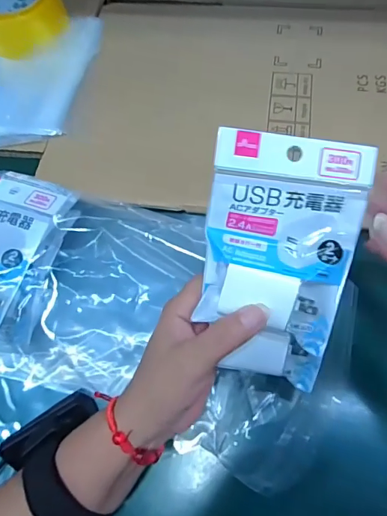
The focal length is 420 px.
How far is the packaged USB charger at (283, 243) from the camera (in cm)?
27.2
